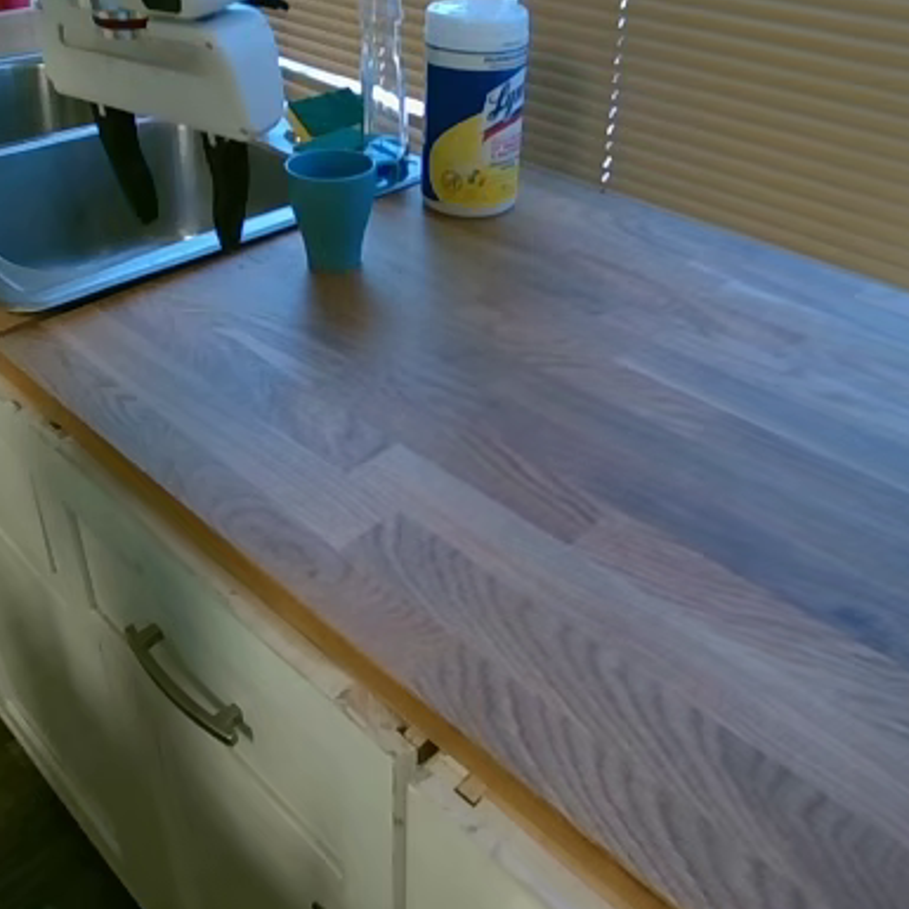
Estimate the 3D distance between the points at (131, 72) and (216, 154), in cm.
7.6
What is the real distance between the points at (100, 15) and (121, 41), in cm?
2.4
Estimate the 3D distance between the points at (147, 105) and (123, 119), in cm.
5.2
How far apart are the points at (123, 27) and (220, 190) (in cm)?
11.8
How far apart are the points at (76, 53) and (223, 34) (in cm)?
15.0
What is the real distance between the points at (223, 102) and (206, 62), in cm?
2.5
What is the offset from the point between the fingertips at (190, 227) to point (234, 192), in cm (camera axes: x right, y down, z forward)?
4.3, -1.8, -5.1
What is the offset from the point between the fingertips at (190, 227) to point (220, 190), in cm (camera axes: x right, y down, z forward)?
3.5, -1.8, -6.0
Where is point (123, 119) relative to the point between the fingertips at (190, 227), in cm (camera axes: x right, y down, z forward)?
-4.0, -7.3, -3.1
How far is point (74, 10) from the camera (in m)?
0.603
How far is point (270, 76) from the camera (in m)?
0.563
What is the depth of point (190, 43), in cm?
56.1
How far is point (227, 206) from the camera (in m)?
0.633
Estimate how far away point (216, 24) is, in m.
0.533
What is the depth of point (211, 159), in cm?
61.3
